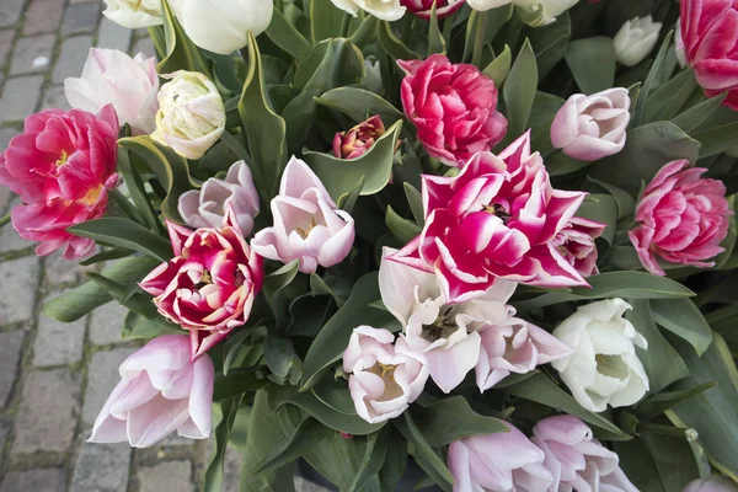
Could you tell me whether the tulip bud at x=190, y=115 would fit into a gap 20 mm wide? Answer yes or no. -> No.
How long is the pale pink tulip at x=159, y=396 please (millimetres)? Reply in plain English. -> It's 86 mm long.
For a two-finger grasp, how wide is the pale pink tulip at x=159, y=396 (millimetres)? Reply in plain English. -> I'd say 61 mm.
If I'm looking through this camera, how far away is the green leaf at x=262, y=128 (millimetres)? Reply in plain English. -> 653 mm, roughly.
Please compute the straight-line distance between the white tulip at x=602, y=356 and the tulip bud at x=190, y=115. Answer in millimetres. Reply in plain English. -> They're about 306 mm apart.
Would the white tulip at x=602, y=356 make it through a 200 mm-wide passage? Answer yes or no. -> Yes.
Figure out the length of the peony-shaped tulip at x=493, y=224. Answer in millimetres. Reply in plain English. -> It's about 109 mm long.
